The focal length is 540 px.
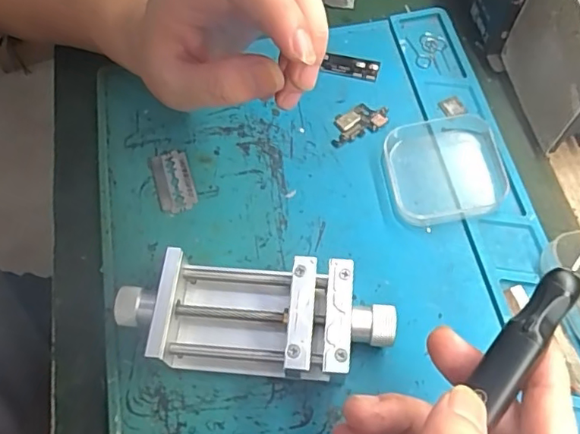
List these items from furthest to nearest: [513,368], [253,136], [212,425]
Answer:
[253,136], [212,425], [513,368]

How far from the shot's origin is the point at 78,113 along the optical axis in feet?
1.190

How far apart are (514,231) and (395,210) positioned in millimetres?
68

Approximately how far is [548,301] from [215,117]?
0.761 ft

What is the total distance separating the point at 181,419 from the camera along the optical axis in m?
0.273

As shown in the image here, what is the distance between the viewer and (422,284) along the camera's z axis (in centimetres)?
30.1

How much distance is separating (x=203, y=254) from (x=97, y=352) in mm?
77

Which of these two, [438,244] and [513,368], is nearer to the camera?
[513,368]

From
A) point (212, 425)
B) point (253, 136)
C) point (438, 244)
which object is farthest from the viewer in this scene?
point (253, 136)

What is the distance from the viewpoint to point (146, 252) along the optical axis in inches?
12.33

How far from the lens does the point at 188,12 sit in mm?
241

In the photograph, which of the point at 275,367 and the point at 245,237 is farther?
the point at 245,237

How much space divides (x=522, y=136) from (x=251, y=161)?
17.2 centimetres

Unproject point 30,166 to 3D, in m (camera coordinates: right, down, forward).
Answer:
(-0.628, -0.122, 1.313)

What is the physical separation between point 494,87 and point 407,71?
5.9 cm

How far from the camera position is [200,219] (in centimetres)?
32.2

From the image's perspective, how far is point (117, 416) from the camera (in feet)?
0.894

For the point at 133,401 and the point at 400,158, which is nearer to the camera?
the point at 133,401

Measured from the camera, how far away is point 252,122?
35.3 centimetres

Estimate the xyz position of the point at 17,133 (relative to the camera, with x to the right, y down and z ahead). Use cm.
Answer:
(-65.8, -20.1, 131.2)

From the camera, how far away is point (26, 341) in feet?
1.808

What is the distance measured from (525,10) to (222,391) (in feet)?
0.916

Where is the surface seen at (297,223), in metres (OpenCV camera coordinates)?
(0.005, 0.004, 0.320)
